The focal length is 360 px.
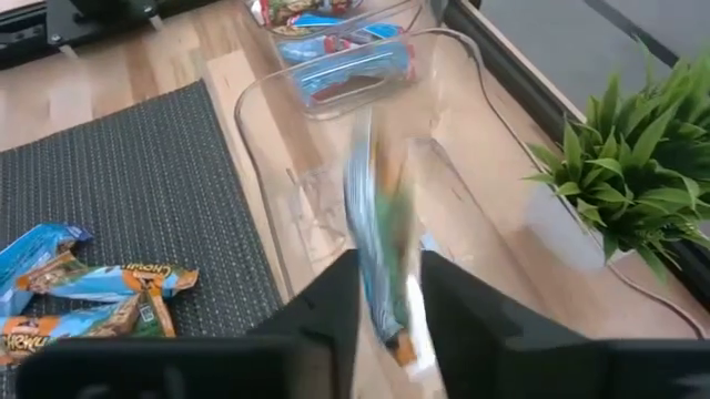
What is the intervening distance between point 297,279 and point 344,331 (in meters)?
0.224

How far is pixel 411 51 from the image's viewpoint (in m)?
0.387

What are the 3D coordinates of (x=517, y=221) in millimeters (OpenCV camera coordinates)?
(134, 16, 298)

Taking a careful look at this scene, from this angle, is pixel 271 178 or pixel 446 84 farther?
pixel 446 84

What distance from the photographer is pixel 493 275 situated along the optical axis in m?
0.278

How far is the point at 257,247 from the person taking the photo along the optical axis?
30.0 centimetres

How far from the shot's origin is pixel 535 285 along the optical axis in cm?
27.3

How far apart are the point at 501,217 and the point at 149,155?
1.094ft

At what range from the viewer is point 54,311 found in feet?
0.928

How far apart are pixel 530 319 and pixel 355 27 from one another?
39.1 centimetres

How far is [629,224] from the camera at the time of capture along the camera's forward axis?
20.5 cm

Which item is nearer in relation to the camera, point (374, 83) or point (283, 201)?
point (283, 201)

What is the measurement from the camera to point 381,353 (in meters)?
0.257

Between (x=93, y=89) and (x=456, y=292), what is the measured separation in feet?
1.562

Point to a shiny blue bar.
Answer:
(379, 249)

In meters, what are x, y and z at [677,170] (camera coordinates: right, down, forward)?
(0.164, -0.016, 0.182)

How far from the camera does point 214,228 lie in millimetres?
310
